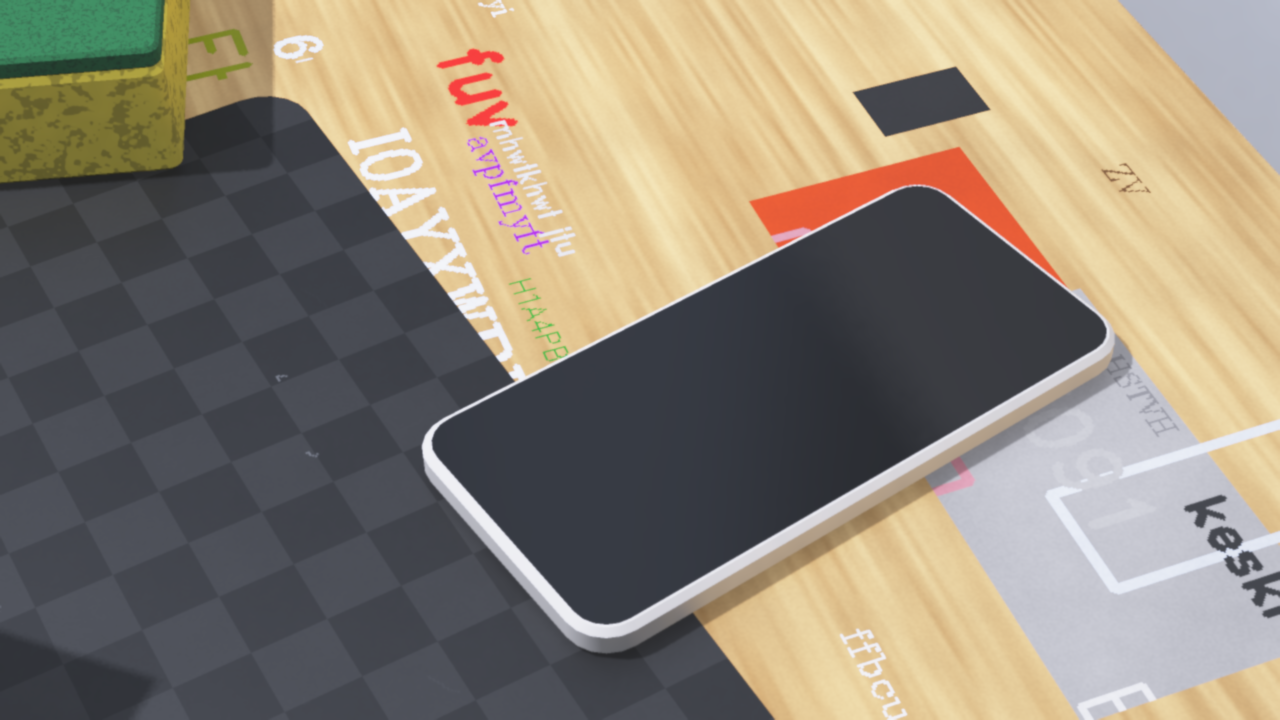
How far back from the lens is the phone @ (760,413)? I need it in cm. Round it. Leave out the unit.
46

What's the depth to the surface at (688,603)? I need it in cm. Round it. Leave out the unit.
42

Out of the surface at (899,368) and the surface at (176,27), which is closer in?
surface at (899,368)

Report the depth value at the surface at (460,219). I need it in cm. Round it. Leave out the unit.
52

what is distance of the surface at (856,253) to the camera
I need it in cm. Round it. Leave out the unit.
49

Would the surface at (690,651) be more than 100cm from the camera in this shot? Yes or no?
no

